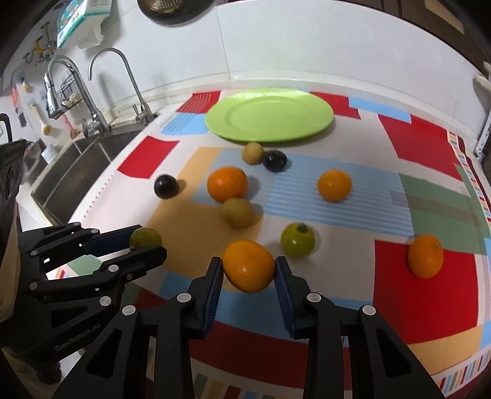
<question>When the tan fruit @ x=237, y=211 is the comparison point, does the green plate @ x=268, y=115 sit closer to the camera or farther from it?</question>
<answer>Farther</answer>
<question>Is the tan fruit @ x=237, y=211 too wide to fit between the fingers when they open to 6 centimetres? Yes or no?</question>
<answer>No</answer>
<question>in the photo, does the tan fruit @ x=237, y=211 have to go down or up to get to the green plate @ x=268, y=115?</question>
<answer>Up</answer>
